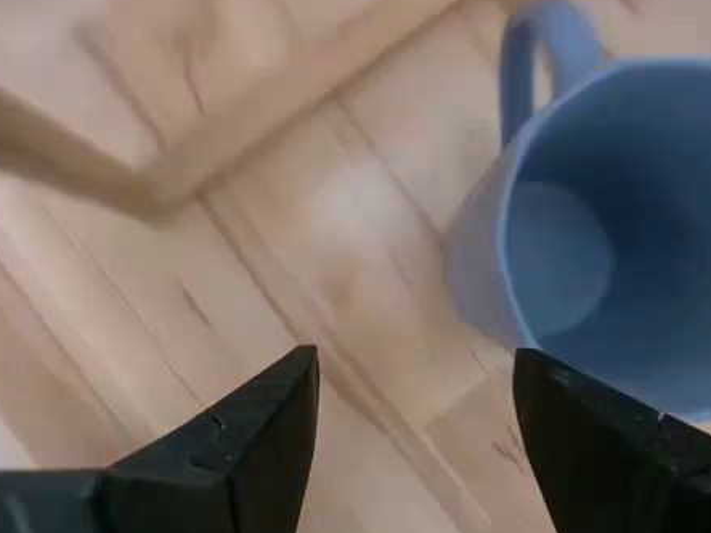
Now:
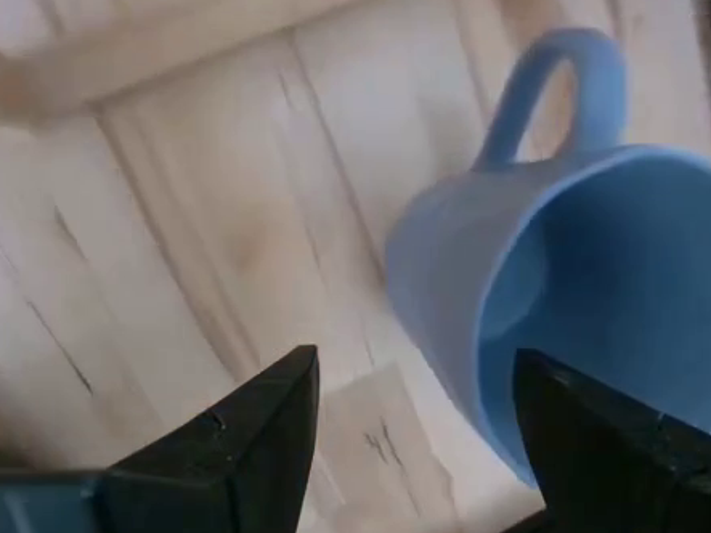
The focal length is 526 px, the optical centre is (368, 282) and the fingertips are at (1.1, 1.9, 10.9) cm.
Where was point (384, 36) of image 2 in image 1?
[420, 82]
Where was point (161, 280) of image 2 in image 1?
[274, 330]
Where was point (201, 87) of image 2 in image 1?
[275, 161]
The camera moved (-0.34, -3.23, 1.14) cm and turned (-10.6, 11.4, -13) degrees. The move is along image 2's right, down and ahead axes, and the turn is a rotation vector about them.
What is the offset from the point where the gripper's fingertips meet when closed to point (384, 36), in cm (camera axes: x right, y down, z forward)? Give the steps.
Match in image 1: (420, 82)
Lens distortion: small
Corrected for the turn = (420, 82) rotated by (10.6, -11.4, 13) degrees = (375, -30)
Shift in y = -30 − 36 = -66 px
Pixels from centre = -30 − 282 = -312 px
Depth = (focal length × move down − pixels from centre × move ahead) ÷ shift = (526 × (-3.23) − (-312) × 1.14) ÷ (-66) = (-1698.98 − (-355.68)) ÷ (-66) = -1343.3 ÷ (-66) = 20.4 cm
Right of the camera = (x − centre x) × depth ÷ focal length = (384 − 368) × 20.4 ÷ 526 = 0.6 cm
Down from the camera = (y − centre y) × depth ÷ focal length = (36 − 282) × 20.4 ÷ 526 = -9.5 cm
Offset = (right, down, depth) − fingertips = (0.6, -9.5, 20.4) − (1.1, 1.9, 10.9) = (-0.5, -11.4, 9.5) cm
Between the fingers? no
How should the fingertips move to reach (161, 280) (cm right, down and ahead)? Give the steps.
Match in image 1: (274, 330)
Lens distortion: small
Corrected for the turn = (274, 330) rotated by (10.6, -11.4, 13) degrees = (163, 197)
Shift in y = 197 − 280 = -83 px
Pixels from centre = 197 − 282 = -85 px
Depth = (focal length × move down − pixels from centre × move ahead) ÷ shift = (526 × (-3.23) − (-85) × 1.14) ÷ (-83) = (-1698.98 − (-96.9)) ÷ (-83) = -1602.08 ÷ (-83) = 19.3 cm
Right of the camera = (x − centre x) × depth ÷ focal length = (161 − 368) × 19.3 ÷ 526 = -7.6 cm
Down from the camera = (y − centre y) × depth ÷ focal length = (280 − 282) × 19.3 ÷ 526 = -0.1 cm
Offset = (right, down, depth) − fingertips = (-7.6, -0.1, 19.3) − (1.1, 1.9, 10.9) = (-8.7, -2.0, 8.4) cm
Between the fingers? no
